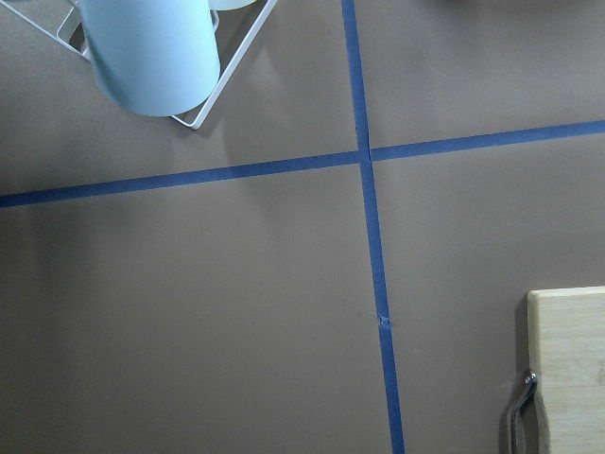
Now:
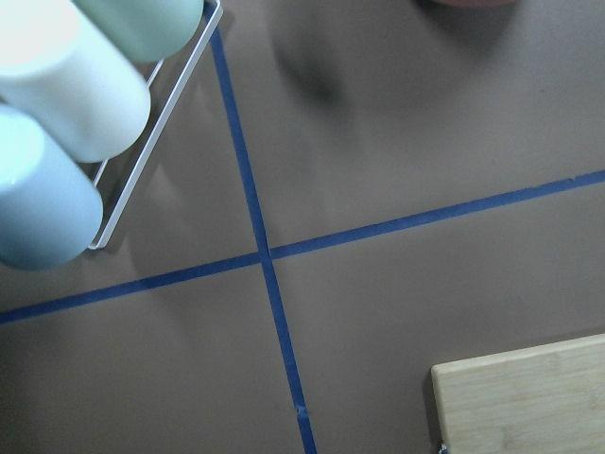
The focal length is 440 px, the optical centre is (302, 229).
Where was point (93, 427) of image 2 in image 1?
[166, 314]
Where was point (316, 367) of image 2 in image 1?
[404, 278]
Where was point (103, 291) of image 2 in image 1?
[192, 175]
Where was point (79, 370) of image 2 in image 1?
[159, 253]
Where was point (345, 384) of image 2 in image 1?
[433, 299]
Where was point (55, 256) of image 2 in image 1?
[174, 101]
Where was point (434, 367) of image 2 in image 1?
[532, 291]
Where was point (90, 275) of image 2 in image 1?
[180, 157]
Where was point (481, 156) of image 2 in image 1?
out of view
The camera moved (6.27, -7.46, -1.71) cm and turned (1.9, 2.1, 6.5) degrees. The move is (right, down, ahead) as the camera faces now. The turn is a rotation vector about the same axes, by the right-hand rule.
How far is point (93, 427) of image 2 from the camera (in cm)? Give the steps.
Match in image 1: (166, 314)
Lens distortion: small
With the camera's turn undone = (166, 314) rotated by (-1.9, -2.1, -6.5) degrees = (159, 346)
Shift in y = 346 − 427 = -81 px
Pixels from centre = 346 − 229 = 117 px
Depth = (focal length × move down − pixels from centre × move ahead) ÷ shift = (440 × (-7.46) − 117 × (-1.71)) ÷ (-81) = (-3282.4 − (-200.07)) ÷ (-81) = -3082.33 ÷ (-81) = 38.1 cm
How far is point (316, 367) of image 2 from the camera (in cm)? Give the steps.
Match in image 1: (404, 278)
Lens distortion: small
With the camera's turn undone = (404, 278) rotated by (-1.9, -2.1, -6.5) degrees = (393, 281)
Shift in y = 281 − 367 = -86 px
Pixels from centre = 281 − 229 = 52 px
Depth = (focal length × move down − pixels from centre × move ahead) ÷ shift = (440 × (-7.46) − 52 × (-1.71)) ÷ (-86) = (-3282.4 − (-88.92)) ÷ (-86) = -3193.48 ÷ (-86) = 37.1 cm
